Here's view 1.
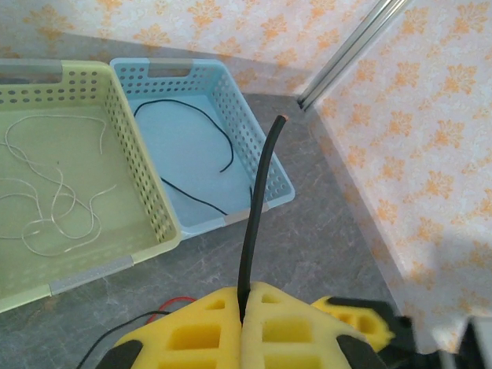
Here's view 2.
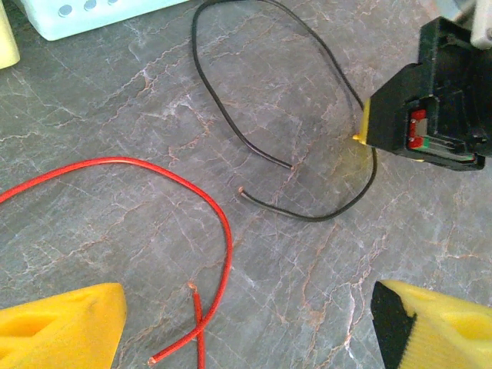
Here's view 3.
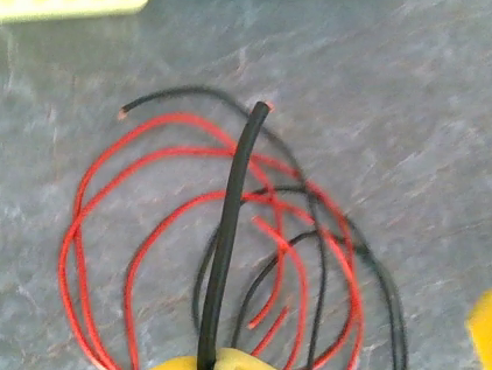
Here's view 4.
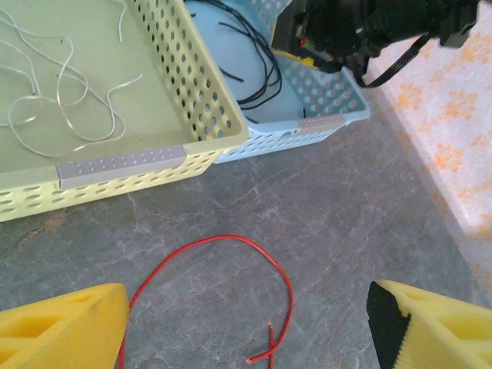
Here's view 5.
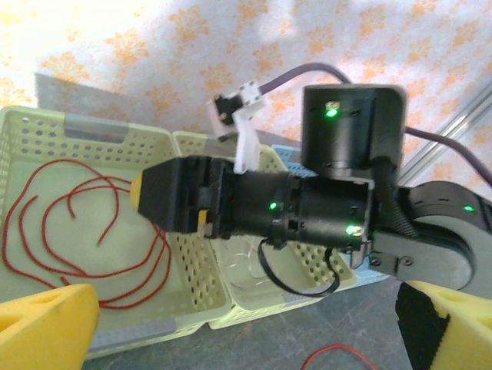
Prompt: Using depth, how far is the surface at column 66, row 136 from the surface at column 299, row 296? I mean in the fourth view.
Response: That's roughly 27 cm.

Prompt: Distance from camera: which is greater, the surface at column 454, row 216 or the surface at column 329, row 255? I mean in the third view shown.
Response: The farther one is the surface at column 454, row 216.

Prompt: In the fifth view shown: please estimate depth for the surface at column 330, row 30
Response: 50 cm.

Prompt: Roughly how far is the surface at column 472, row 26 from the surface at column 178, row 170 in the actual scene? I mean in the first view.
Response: I'd say 54 cm.

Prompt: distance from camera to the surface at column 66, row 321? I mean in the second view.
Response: Depth: 7 cm.

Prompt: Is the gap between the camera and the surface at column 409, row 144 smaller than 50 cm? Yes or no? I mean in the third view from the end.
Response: Yes

